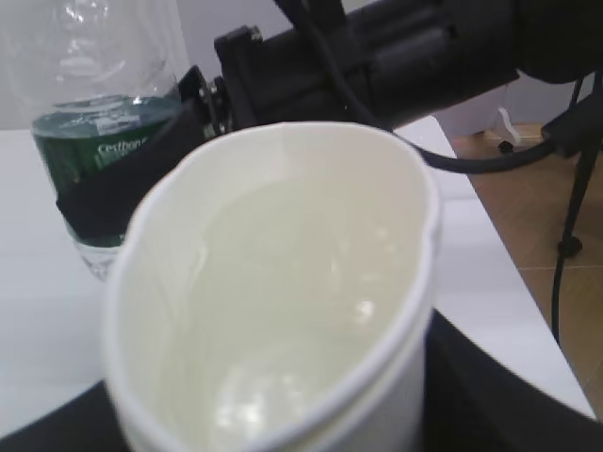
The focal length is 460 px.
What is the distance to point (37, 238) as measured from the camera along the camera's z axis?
0.365m

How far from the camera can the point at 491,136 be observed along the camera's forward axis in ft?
6.056

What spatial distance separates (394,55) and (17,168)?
0.418 meters

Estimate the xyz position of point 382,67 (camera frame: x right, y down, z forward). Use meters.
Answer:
(0.033, -0.059, 0.192)

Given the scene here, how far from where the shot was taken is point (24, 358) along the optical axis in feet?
0.889

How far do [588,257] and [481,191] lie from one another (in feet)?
1.278

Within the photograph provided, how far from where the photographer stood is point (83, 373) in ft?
0.853

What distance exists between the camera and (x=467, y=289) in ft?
0.976

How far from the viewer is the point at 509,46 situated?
0.196 m

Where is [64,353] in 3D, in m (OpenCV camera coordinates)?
(-0.138, 0.083, 0.272)

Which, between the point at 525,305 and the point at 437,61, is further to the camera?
the point at 525,305

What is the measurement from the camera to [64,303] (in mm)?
305

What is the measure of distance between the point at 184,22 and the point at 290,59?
1.352m

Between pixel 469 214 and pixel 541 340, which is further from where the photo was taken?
pixel 469 214

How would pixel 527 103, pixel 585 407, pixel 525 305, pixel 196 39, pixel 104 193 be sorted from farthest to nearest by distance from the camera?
pixel 527 103 → pixel 196 39 → pixel 525 305 → pixel 585 407 → pixel 104 193

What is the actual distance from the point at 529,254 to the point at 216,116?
4.330ft

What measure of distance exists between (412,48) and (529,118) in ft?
6.135

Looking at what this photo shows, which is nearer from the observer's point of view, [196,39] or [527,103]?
[196,39]

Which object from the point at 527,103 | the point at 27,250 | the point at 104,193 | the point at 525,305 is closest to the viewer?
the point at 104,193

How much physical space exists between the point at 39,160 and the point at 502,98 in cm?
168.5

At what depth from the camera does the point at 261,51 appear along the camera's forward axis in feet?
0.652

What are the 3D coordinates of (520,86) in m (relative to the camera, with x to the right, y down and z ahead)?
(0.816, -0.464, 1.742)

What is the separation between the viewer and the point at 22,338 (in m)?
0.283
